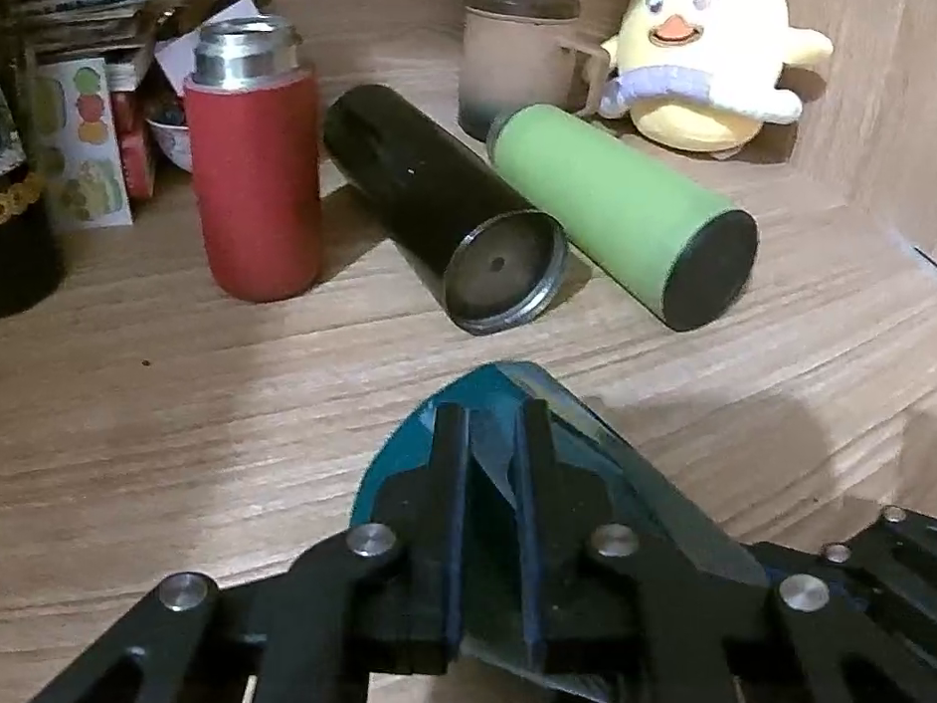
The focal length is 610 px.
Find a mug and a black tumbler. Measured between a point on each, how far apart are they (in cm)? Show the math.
Mug: at (525, 53), depth ≈ 42.2 cm
Black tumbler: at (486, 250), depth ≈ 26.3 cm
Offset in the image plane ≈ 15.0 cm
Depth offset = 42.2 - 26.3 = 15.9 cm
Distance = sqrt(offset in the image plane^2 + depth offset^2) = sqrt(15.0^2 + 15.9^2) = 21.9 cm
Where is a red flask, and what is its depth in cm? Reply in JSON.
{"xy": [249, 89], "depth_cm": 22.5}
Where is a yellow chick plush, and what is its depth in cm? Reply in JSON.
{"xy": [702, 44], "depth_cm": 42.9}
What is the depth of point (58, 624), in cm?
12.9
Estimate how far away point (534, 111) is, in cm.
36.9
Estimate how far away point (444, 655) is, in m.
0.065
